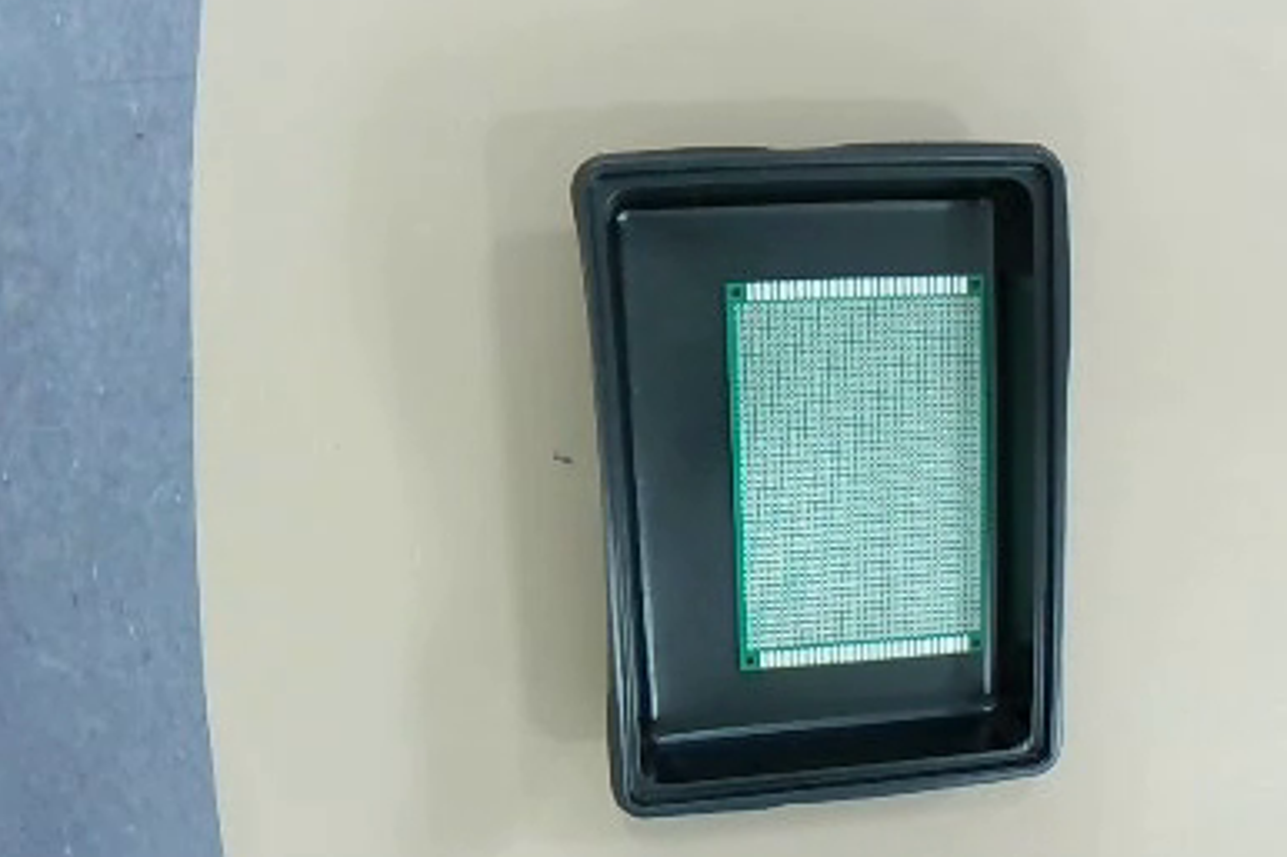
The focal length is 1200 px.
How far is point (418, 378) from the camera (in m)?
0.345
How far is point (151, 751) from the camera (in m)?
1.260
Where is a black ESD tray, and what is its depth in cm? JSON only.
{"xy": [678, 225], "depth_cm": 33.8}
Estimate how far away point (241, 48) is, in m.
0.318
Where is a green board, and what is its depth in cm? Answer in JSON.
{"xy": [855, 375], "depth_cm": 35.3}
